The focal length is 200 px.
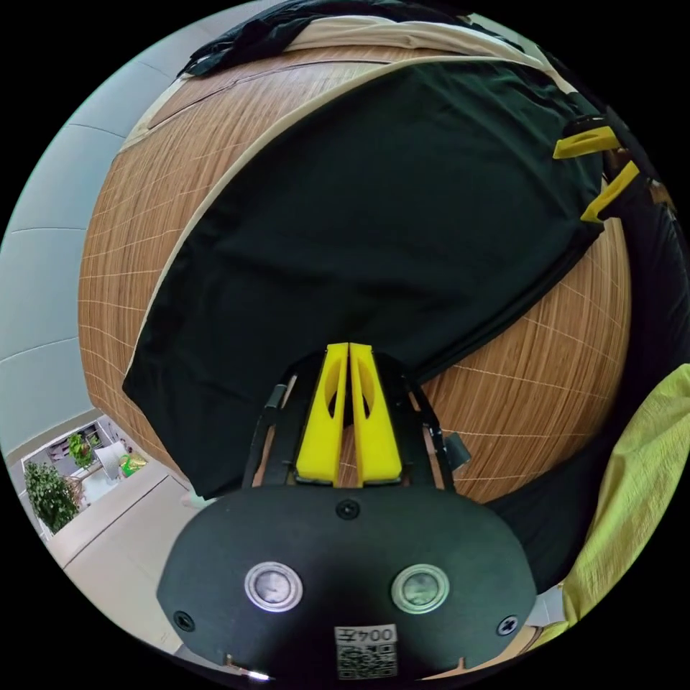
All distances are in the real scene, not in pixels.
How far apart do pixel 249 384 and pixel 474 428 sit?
30.1cm

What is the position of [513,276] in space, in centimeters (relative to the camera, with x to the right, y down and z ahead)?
(18.8, -8.4, 17.8)

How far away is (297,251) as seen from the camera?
0.202m

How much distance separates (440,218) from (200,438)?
1.568 ft

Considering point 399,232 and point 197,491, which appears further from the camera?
point 197,491

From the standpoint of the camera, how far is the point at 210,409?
0.262 meters

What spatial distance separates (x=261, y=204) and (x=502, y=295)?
299 mm

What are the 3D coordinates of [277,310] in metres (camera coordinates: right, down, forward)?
(-0.082, -0.045, 0.219)

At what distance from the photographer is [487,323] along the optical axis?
194 mm

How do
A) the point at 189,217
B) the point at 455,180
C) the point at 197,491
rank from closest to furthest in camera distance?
1. the point at 455,180
2. the point at 189,217
3. the point at 197,491

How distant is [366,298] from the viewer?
0.677 ft

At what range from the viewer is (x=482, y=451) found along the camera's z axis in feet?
0.762

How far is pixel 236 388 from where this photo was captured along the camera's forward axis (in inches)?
9.75

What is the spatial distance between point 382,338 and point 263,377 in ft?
0.500

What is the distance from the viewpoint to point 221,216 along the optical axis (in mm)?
197

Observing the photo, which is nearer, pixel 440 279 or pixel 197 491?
pixel 440 279

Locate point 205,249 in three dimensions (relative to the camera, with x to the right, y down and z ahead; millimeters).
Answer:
(-191, -133, 209)

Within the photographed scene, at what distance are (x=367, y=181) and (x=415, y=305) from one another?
14.9cm

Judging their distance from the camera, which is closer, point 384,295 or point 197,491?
point 384,295

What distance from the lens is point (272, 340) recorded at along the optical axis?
0.228 m

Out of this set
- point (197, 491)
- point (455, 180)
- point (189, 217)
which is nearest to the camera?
point (455, 180)

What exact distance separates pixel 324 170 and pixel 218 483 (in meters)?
0.519

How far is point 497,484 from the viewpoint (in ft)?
0.798
